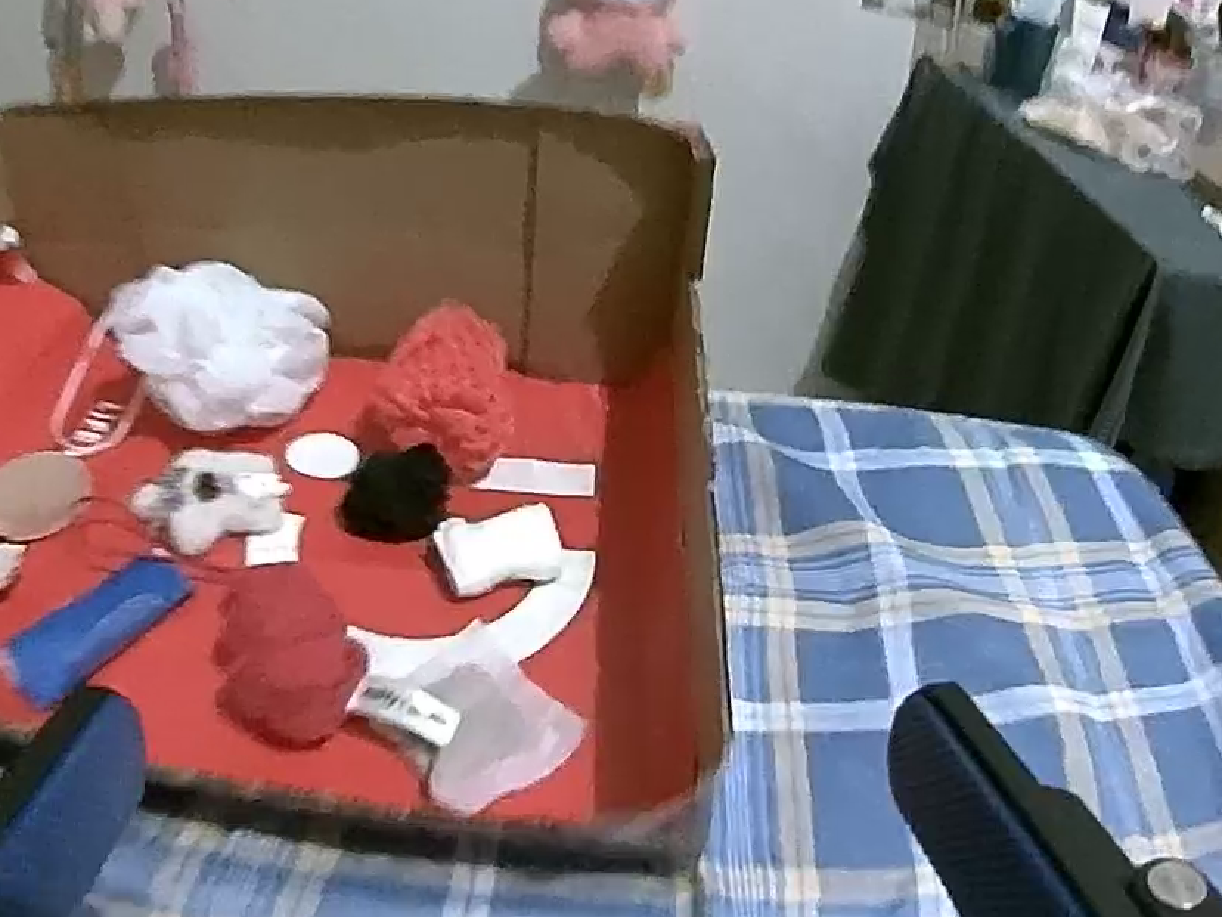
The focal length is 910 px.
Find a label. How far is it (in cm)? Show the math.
Position in the image: (408, 711)
Edge pixels: (356, 690), (457, 729)
Span in pixels = √((457 − 356)² + (729 − 690)²) = 108 px
Real span ≈ 3.4 cm
Distance = focal length × real span ÷ span in pixels = 910 × 3.4 ÷ 108 = 28.6 cm
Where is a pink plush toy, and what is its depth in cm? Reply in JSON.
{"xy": [613, 18], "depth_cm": 106.7}
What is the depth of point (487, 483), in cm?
38.9
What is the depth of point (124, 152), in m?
0.40
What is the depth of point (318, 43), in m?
1.20
